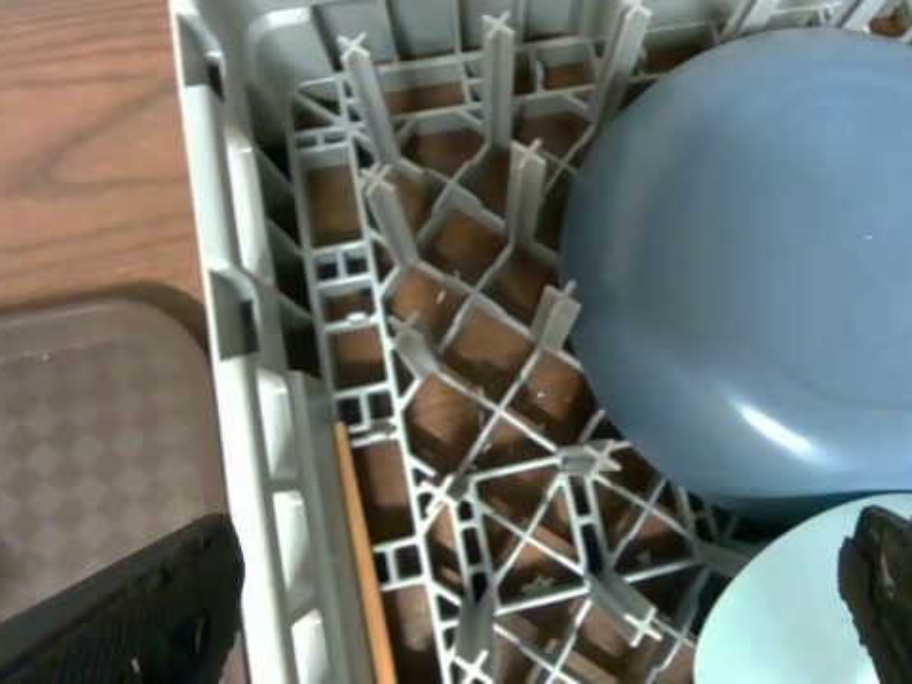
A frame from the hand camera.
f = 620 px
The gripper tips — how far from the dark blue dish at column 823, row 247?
159 mm
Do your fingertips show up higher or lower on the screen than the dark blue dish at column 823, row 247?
lower
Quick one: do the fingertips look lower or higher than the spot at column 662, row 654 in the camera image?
higher
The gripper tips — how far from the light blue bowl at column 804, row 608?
129 mm
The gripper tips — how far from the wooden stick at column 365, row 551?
179 mm
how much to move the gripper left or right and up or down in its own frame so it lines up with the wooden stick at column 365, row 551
left: 69 mm; down: 113 mm
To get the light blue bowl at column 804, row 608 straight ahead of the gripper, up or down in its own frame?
down
